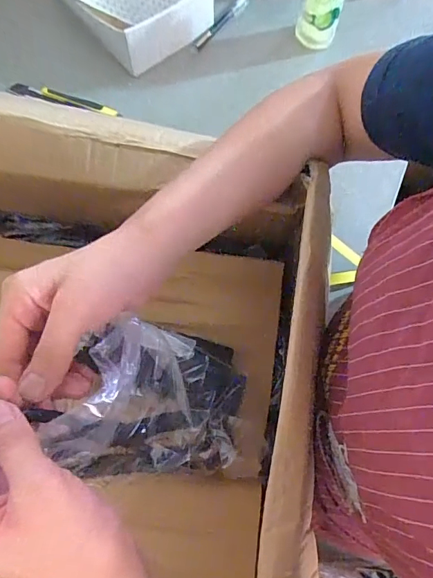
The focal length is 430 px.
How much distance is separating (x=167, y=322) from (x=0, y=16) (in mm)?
593

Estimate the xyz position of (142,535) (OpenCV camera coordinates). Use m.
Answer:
(-0.065, 0.219, 0.348)

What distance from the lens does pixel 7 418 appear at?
0.770ft

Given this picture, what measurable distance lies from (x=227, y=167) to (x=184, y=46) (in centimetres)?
45.8

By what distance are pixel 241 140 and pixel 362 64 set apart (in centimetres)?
12.9

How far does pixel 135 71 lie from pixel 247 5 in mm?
205

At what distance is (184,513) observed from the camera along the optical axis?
1.190ft

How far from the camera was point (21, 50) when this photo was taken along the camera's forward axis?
721 mm

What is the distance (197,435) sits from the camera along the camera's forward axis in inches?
11.83

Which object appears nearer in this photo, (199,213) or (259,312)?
(199,213)

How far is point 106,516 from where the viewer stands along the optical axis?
0.677 feet

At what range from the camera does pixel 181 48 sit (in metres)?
0.698

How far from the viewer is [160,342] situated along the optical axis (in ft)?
1.091

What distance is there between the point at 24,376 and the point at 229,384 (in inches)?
6.44

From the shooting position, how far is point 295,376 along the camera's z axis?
11.66 inches

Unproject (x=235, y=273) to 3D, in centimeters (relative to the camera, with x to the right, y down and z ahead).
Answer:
(2.1, -0.9, 44.9)

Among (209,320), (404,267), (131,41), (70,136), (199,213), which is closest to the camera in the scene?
(404,267)

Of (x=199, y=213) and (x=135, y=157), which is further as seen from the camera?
(x=135, y=157)

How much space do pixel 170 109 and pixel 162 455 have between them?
1.738 feet

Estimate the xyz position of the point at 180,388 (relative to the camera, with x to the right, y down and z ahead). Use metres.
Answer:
(-0.027, 0.080, 0.317)

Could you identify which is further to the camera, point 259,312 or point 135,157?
point 259,312

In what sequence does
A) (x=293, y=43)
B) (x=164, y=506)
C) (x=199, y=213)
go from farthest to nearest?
(x=293, y=43), (x=164, y=506), (x=199, y=213)

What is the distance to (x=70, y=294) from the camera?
0.271 m
